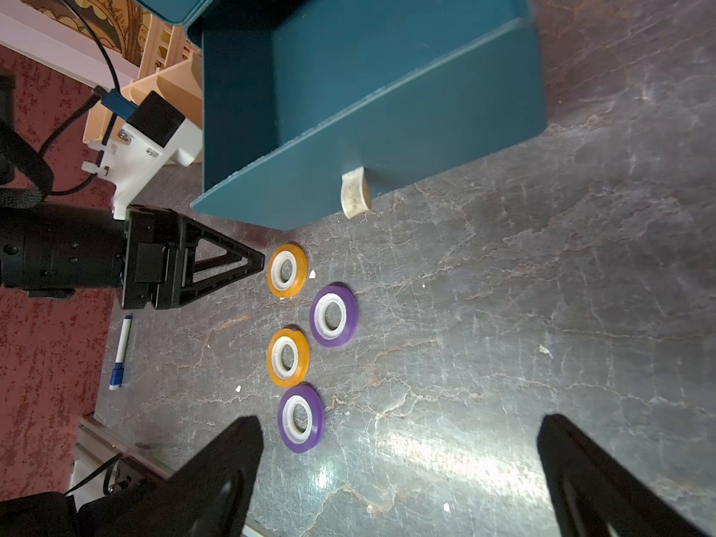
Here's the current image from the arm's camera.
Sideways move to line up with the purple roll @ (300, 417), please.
3.7 inches to the left
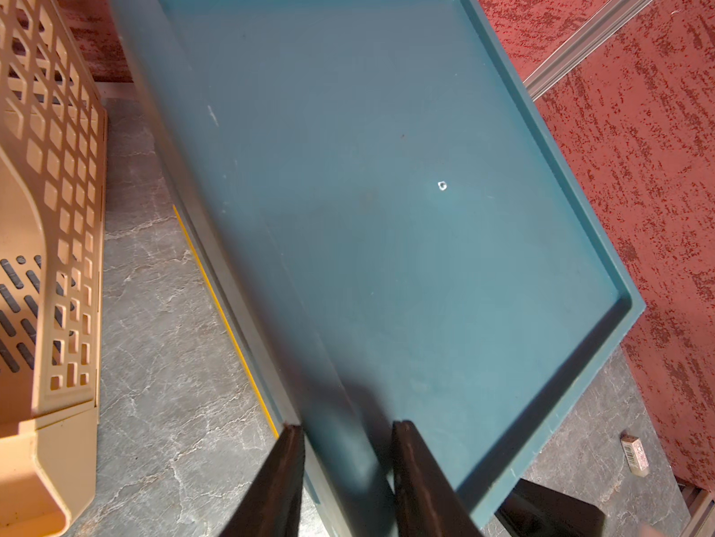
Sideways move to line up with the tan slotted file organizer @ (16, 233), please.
10.8 inches to the left
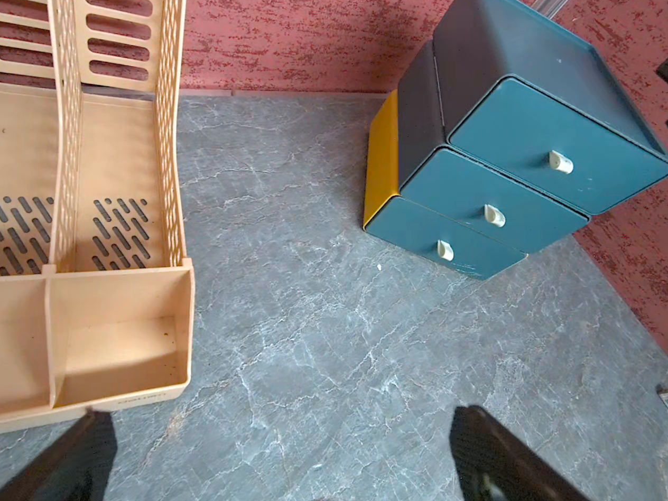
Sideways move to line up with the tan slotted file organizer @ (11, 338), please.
7.1 inches to the left
